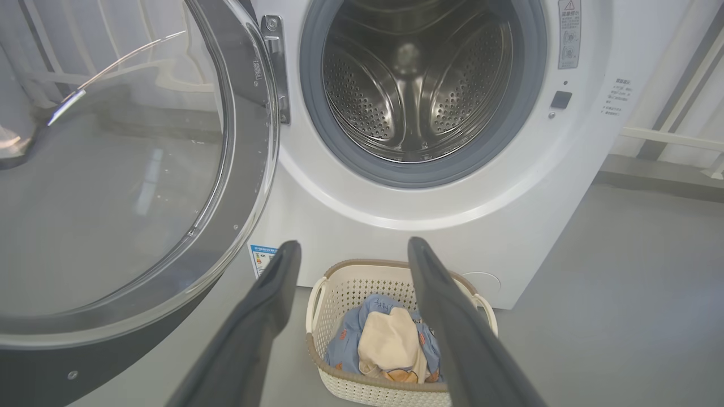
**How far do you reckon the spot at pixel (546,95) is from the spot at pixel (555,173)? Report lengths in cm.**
11.9 cm

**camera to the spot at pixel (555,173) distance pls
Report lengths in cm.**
40.8 cm

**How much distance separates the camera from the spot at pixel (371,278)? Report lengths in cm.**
54.9 cm

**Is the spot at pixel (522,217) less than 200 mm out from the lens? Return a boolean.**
False

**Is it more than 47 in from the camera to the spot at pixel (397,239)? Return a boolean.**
False

